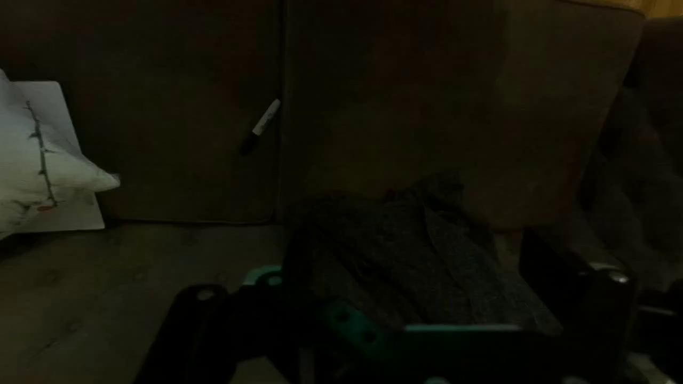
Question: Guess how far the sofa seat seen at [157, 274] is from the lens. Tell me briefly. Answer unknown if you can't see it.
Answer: The distance from the camera to the sofa seat seen at [157, 274] is 786 mm.

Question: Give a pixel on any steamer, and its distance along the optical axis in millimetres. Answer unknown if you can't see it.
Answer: unknown

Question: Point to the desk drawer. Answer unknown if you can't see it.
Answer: unknown

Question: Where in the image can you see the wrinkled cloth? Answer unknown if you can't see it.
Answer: [395, 256]

